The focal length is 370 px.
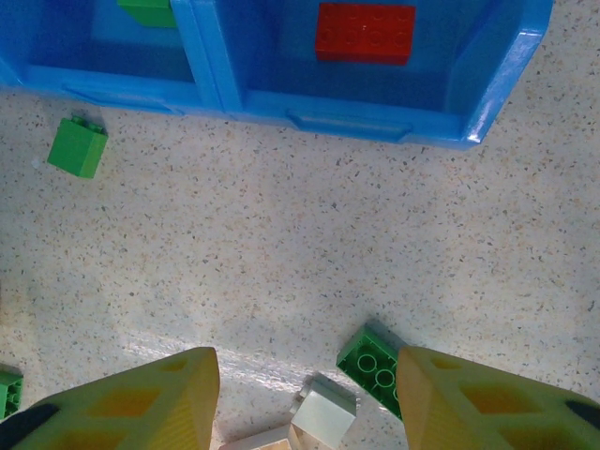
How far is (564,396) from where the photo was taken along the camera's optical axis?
6.5cm

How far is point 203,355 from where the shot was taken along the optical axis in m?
0.083

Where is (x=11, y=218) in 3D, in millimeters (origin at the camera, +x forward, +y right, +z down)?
(314, -250, -9)

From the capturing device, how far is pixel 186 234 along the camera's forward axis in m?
0.292

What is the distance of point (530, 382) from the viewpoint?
6.9 centimetres

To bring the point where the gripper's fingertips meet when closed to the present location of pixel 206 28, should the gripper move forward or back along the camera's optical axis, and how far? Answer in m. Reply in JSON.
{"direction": "forward", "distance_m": 0.082}

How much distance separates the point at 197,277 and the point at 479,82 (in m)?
0.234

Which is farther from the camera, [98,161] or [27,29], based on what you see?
[98,161]

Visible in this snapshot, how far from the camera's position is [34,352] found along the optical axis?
31.9cm

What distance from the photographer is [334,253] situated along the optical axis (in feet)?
0.904

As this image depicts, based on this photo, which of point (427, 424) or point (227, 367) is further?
point (227, 367)

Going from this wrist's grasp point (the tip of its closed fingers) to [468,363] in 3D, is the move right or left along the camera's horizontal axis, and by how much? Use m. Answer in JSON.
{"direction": "right", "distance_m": 0.035}

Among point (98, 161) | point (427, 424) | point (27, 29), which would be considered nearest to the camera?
point (427, 424)

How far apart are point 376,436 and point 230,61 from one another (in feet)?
0.915

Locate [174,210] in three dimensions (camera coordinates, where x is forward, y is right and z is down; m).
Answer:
(0.292, -0.101, -0.015)

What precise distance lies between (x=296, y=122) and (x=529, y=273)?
0.193m

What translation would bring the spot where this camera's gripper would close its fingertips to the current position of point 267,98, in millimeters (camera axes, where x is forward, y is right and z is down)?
(126, -22, -112)

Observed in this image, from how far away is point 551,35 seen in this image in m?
0.246

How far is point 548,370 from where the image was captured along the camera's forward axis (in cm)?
25.9

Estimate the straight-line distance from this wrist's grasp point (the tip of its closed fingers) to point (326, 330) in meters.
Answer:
0.193

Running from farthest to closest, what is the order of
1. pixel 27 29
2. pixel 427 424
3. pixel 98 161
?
pixel 98 161
pixel 27 29
pixel 427 424

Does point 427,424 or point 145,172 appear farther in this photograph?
point 145,172

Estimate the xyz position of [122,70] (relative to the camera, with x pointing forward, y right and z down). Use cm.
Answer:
(28.7, -14.1, -12.5)

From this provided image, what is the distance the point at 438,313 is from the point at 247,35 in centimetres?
22.4

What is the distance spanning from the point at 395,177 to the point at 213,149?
0.140m

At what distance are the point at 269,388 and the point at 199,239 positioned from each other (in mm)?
130

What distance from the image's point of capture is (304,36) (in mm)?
265
